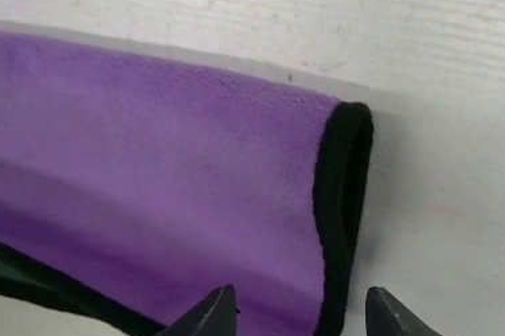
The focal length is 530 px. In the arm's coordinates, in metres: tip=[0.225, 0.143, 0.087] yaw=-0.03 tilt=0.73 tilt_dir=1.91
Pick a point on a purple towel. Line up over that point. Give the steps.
Purple towel: pixel (133, 147)
Where the gripper would land: (349, 250)
Error right in the picture ≈ -0.089 m
Error up in the picture ≈ 0.038 m
Picture right, in the arm's axes = (cos(yaw), sin(yaw)) = (cos(-0.03), sin(-0.03)) = (1.000, -0.030)
Picture up, in the arm's axes = (-sin(yaw), cos(yaw)) = (0.030, 1.000)
Move = error right × picture right + error up × picture up = -0.089 × (1.000, -0.030) + 0.038 × (0.030, 1.000) = (-0.088, 0.041) m
Target = tip + move = (0.225, 0.143) + (-0.088, 0.041) = (0.137, 0.184) m
Length of the move = √((-0.088)² + 0.041²) = 0.097 m
Already lined up (within 0.02 m)? 0.097 ≥ 0.02, so no
